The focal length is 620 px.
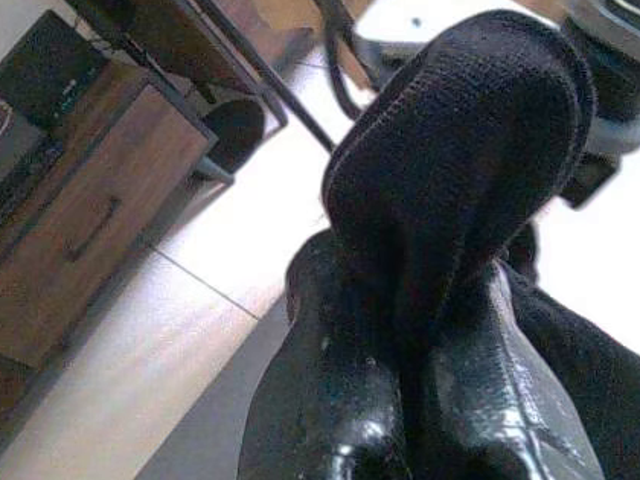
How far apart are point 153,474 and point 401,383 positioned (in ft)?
1.97

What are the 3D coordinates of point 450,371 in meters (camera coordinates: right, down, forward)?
(0.013, 0.013, 0.062)

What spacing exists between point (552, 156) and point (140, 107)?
41.60 inches

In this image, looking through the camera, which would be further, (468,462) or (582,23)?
(582,23)

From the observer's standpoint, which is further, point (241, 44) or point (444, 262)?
point (241, 44)

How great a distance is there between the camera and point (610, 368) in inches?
4.04

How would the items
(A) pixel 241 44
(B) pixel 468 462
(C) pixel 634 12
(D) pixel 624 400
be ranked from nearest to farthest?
(B) pixel 468 462 < (D) pixel 624 400 < (C) pixel 634 12 < (A) pixel 241 44

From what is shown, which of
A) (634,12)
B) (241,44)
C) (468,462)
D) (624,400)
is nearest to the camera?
(468,462)

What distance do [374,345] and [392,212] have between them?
14 millimetres

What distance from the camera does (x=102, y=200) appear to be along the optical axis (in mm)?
1046

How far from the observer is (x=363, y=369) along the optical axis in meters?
0.06

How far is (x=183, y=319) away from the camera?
3.706ft

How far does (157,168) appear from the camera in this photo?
3.610 feet

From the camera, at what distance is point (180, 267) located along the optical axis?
119.7 centimetres

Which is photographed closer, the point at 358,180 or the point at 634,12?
the point at 358,180

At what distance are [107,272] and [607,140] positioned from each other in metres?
1.01

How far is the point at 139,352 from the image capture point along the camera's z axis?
1.14m

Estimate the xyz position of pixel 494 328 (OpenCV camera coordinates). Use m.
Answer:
(0.018, 0.009, 0.065)

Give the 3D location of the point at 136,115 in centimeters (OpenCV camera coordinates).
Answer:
(-31.2, -21.2, 104.0)

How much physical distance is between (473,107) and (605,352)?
2.60 inches

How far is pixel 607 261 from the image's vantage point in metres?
0.85

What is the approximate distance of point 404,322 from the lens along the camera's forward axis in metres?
0.07
